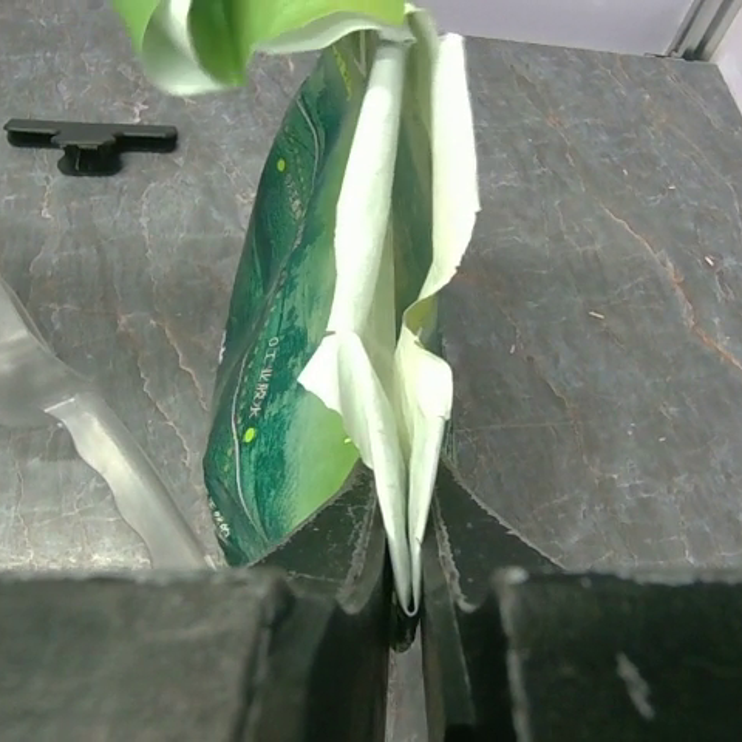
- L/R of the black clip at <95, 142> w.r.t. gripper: Left
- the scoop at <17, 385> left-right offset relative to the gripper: 17.1 centimeters to the left
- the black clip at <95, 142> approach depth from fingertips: 28.7 centimeters
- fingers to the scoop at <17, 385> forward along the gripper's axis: 10.1 centimeters
